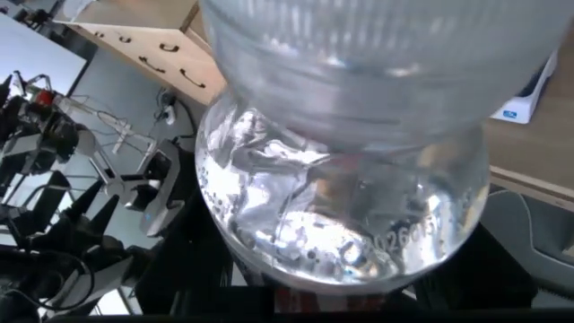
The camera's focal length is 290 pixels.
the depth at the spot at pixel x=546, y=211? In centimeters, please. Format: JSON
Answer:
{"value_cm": 91.9}
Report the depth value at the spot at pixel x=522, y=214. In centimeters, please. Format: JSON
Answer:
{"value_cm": 95.1}
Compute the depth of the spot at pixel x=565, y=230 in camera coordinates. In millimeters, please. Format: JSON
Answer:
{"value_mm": 882}
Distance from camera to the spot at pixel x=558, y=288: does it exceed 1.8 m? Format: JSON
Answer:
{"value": false}
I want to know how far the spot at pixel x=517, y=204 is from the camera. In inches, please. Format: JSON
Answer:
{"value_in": 38.0}
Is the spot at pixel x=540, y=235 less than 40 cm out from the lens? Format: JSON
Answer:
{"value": false}
